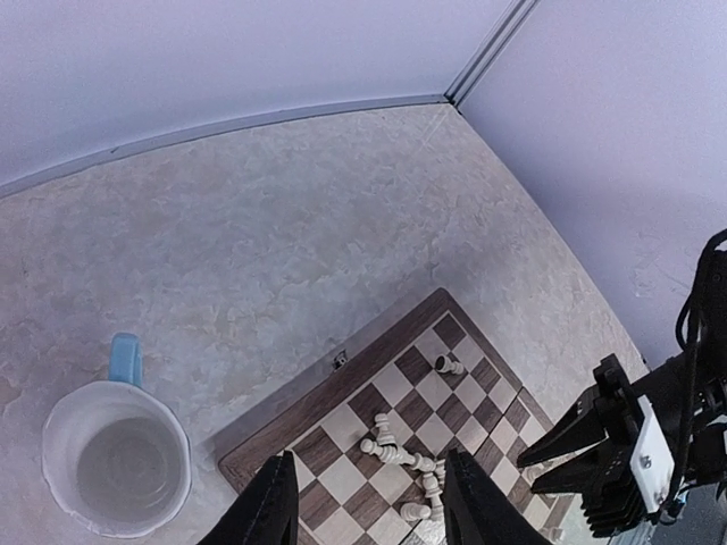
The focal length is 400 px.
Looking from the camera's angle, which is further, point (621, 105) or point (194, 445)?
point (621, 105)

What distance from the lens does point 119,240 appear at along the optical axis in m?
0.326

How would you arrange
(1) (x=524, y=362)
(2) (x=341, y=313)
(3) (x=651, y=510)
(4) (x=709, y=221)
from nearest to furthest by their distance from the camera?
(3) (x=651, y=510), (2) (x=341, y=313), (1) (x=524, y=362), (4) (x=709, y=221)

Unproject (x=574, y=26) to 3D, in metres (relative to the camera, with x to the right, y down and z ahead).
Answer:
(0.364, -0.429, 0.541)

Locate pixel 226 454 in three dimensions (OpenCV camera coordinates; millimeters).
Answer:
(-101, 132, 260)

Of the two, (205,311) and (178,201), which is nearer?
(205,311)

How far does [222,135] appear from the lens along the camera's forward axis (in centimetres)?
43.8

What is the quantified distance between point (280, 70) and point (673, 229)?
26.48 inches

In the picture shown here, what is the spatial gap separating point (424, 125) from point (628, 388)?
20.98 inches

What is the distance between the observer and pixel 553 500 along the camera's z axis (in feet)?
1.142

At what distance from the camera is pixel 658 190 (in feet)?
1.797

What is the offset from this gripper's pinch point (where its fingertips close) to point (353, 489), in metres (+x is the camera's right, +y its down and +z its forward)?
(-0.010, 0.119, 0.189)

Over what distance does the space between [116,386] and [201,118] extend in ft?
1.239

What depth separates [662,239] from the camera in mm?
570

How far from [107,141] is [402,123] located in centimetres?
43.1

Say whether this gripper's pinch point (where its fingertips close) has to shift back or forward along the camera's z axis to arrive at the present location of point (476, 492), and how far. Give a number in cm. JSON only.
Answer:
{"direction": "back", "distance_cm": 2.1}

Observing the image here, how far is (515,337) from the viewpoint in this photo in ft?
1.557

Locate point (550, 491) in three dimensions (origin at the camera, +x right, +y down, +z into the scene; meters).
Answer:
(0.139, 0.163, 0.248)

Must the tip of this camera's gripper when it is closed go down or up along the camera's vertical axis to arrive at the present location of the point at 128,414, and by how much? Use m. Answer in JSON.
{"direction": "down", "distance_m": 0.040}

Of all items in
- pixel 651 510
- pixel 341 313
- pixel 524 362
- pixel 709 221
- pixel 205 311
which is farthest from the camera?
pixel 709 221

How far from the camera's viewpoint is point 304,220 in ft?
1.399

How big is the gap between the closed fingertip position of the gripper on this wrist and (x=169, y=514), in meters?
0.134

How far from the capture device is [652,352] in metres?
0.642

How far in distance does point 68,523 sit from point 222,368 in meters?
0.186

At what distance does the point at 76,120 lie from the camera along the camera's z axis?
0.324 metres

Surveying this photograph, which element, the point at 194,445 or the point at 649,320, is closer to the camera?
the point at 194,445

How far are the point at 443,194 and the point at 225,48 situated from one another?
1.140ft
